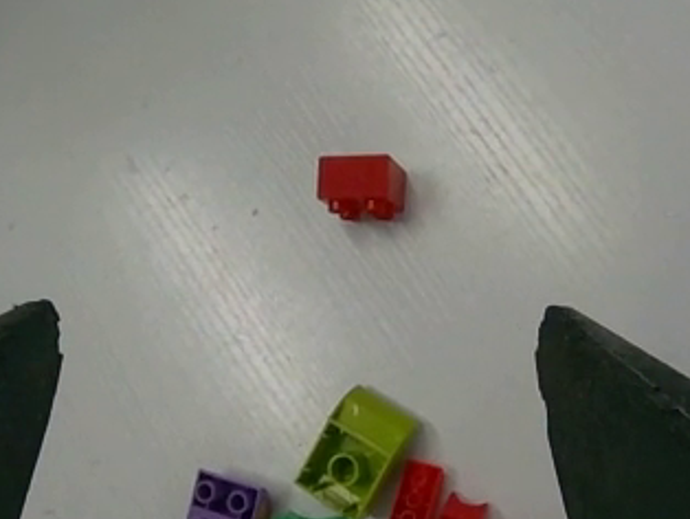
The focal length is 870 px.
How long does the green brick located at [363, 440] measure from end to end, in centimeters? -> 4.9
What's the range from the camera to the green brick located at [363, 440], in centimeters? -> 35.5
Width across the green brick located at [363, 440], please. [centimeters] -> 3.2
